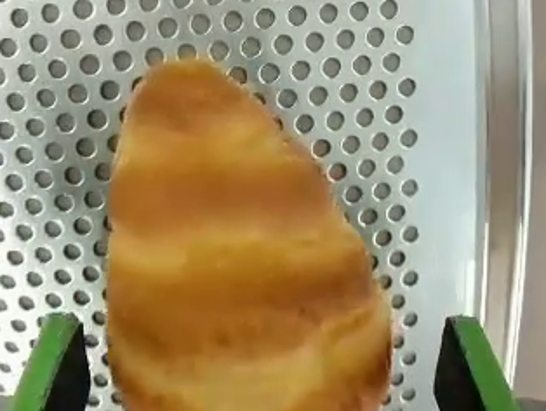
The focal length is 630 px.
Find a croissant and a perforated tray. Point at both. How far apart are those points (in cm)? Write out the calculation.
Croissant: at (244, 357), depth ≈ 12.2 cm
Perforated tray: at (496, 70), depth ≈ 16.4 cm
Difference in the image plane ≈ 9.3 cm
Depth difference = 16.4 − 12.2 = 4.2 cm
Straight-line distance = √(difference in the image plane² + depth difference²) = √(9.3² + 4.2²) = 10.2 cm
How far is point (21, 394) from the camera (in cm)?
10.4
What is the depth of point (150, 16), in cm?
15.3
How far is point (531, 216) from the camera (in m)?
0.179
